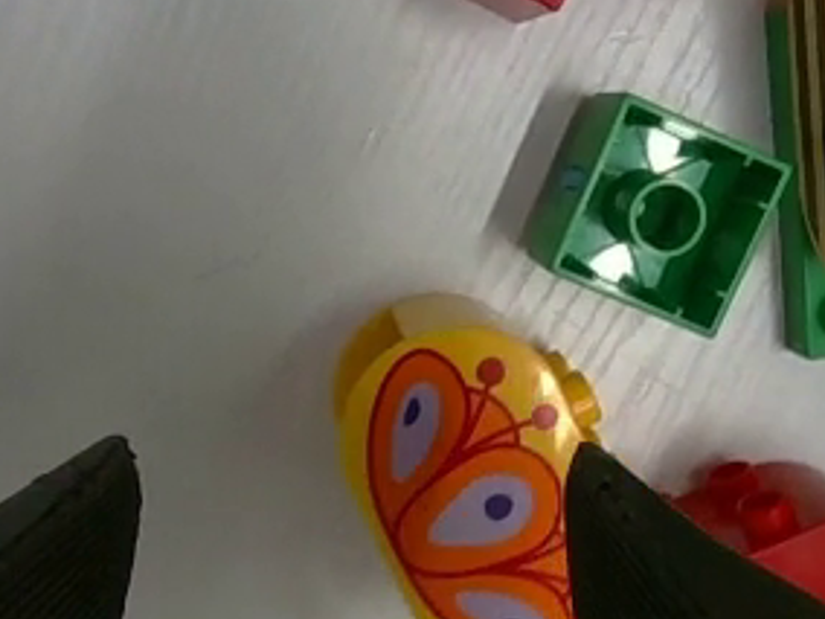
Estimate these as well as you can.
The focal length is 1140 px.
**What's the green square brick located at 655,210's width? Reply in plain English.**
The green square brick located at 655,210 is approximately 0.036 m in width.

